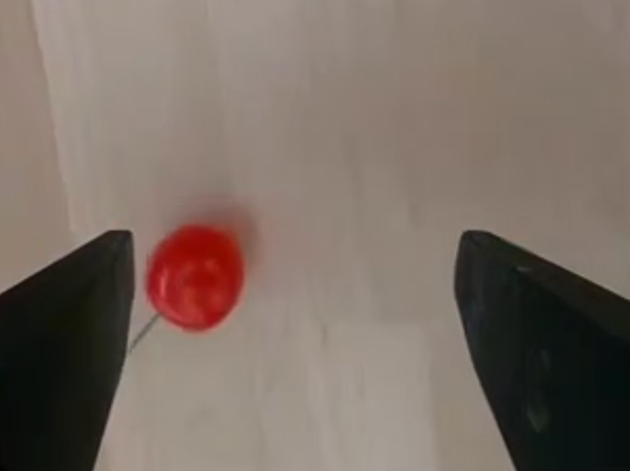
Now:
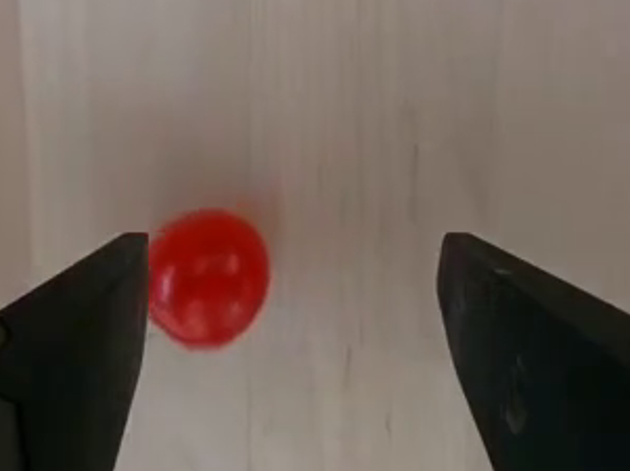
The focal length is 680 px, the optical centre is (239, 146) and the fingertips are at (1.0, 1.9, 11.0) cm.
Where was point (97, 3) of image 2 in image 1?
[103, 74]
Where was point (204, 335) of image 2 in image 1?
[196, 320]
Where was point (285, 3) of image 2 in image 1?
[242, 61]
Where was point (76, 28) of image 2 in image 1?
[90, 94]
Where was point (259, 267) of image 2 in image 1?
[233, 267]
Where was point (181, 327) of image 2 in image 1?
[178, 314]
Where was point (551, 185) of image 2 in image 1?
[468, 185]
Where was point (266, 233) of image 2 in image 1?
[245, 239]
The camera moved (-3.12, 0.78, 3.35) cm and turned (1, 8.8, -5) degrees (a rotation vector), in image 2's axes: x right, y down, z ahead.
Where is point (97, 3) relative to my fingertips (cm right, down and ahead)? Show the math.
Match in image 1: (103, 74)
Lens distortion: small
Corrected for the turn = (103, 74) rotated by (-1, -8.8, 5) degrees = (-3, 66)
Disparity in x = -3 − 97 = -100 px
Pixels from centre = -3 − 239 = -242 px
Depth = (focal length × move right − pixels from centre × move ahead) / disparity = (680 × (-3.12) − (-242) × 3.35) / (-100) = (-2121.6 − (-810.7)) / (-100) = -1310.9 / (-100) = 13.1 cm
Right of the camera = (x − centre x) × depth / focal length = (97 − 239) × 13.1 / 680 = -2.7 cm
Down from the camera = (y − centre y) × depth / focal length = (3 − 146) × 13.1 / 680 = -2.8 cm
From the fingertips = (right, down, depth) − fingertips = (-2.7, -2.8, 13.1) − (1.0, 1.9, 11.0) = (-3.7, -4.7, 2.1) cm
Between the fingers? no
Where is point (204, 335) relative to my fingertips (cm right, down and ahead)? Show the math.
Match in image 1: (196, 320)
Lens distortion: small
Corrected for the turn = (196, 320) rotated by (-1, -8.8, 5) degrees = (73, 328)
Disparity in x = 73 − 204 = -131 px
Pixels from centre = 73 − 239 = -166 px
Depth = (focal length × move right − pixels from centre × move ahead) / disparity = (680 × (-3.12) − (-166) × 3.35) / (-131) = (-2121.6 − (-556.1)) / (-131) = -1565.5 / (-131) = 12.0 cm
Right of the camera = (x − centre x) × depth / focal length = (204 − 239) × 12.0 / 680 = -0.6 cm
Down from the camera = (y − centre y) × depth / focal length = (335 − 146) × 12.0 / 680 = 3.3 cm
From the fingertips = (right, down, depth) − fingertips = (-0.6, 3.3, 12.0) − (1.0, 1.9, 11.0) = (-1.6, 1.4, 1.0) cm
Between the fingers? maybe
